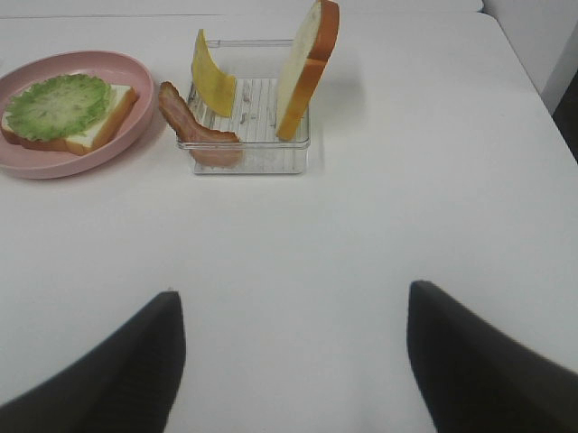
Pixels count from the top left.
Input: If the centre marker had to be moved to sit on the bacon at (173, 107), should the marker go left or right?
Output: left
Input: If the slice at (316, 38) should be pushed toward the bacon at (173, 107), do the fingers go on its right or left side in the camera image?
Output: right
